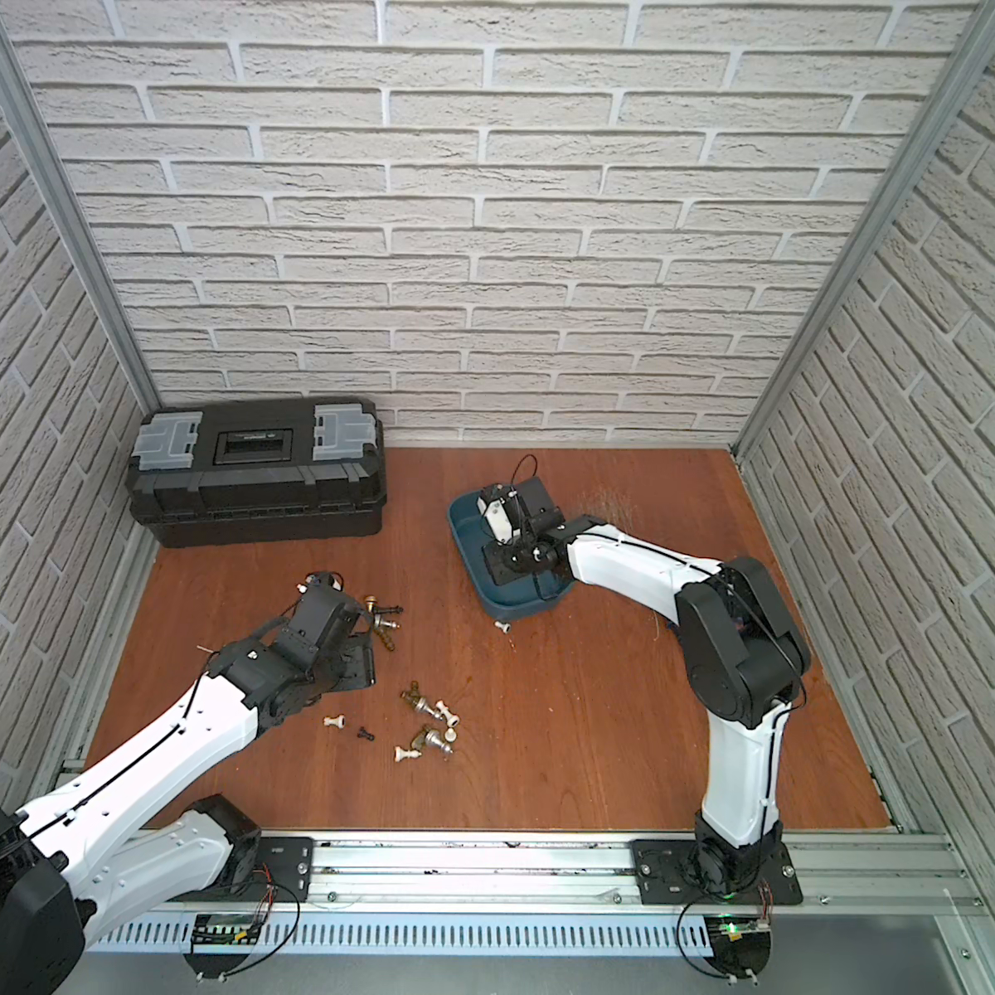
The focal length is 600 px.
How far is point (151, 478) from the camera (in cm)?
94.1
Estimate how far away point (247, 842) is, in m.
0.661
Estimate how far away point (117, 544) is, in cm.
106.9
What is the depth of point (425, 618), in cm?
98.8
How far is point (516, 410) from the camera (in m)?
1.212
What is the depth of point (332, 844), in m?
0.787
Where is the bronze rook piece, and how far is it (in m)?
(417, 742), 0.850 m
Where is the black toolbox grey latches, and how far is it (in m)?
(283, 467), 0.955 m
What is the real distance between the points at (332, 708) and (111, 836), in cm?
46.7
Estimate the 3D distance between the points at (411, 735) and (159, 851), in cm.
37.5
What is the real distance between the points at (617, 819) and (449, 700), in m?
0.273
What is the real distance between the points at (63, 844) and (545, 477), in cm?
94.6
